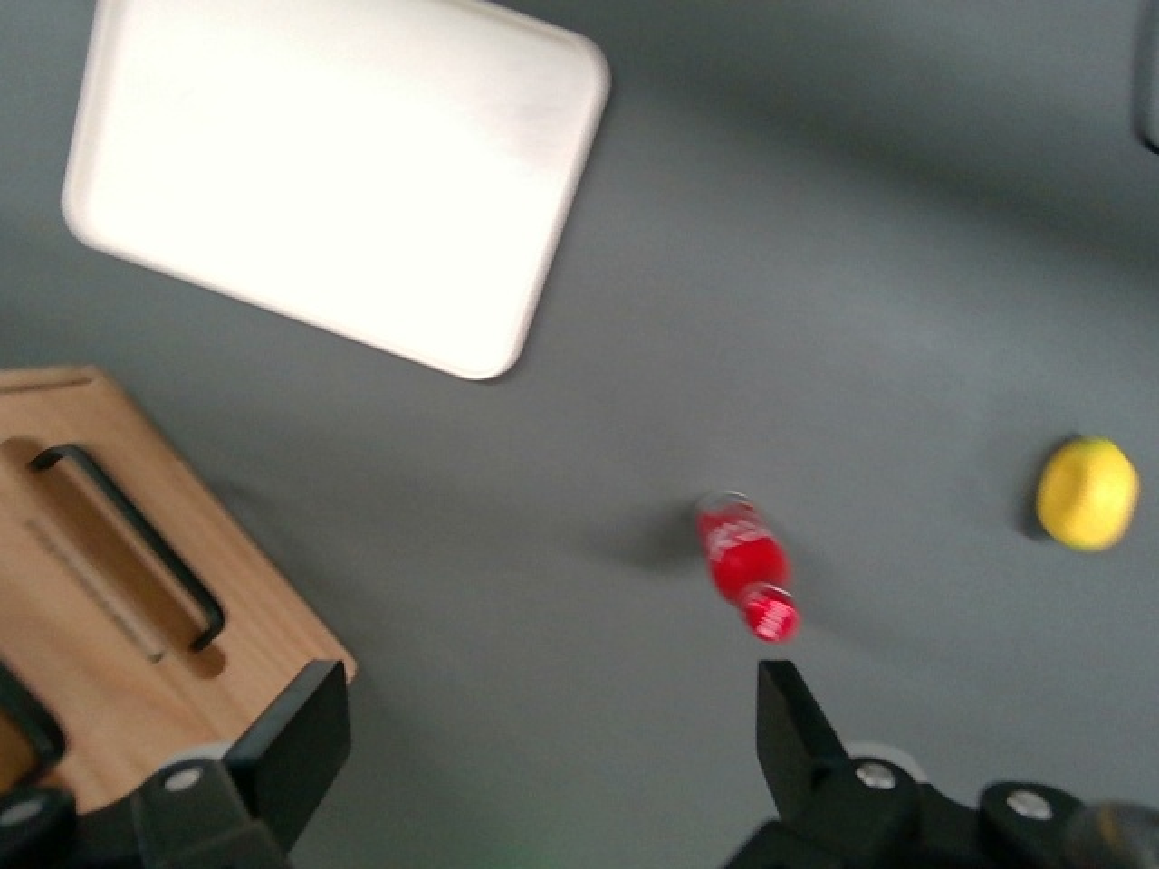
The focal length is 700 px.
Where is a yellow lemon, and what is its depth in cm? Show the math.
Pixel: (1089, 487)
Opposite edges: (1074, 548), (1101, 439)
Span in the image = √((1101 - 1074)² + (548 - 439)²) = 112 px
True span ≈ 8.5 cm
Distance = focal length · true span / span in the image = 700 · 8.5 / 112 = 53.1 cm
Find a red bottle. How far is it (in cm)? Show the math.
Pixel: (747, 556)
Opposite edges: (714, 579), (785, 555)
Span in the image = √((785 - 714)² + (579 - 555)²) = 75 px
True span ≈ 4.9 cm
Distance = focal length · true span / span in the image = 700 · 4.9 / 75 = 45.7 cm
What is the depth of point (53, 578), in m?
0.421
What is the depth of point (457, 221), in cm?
54.8
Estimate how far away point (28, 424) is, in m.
0.486
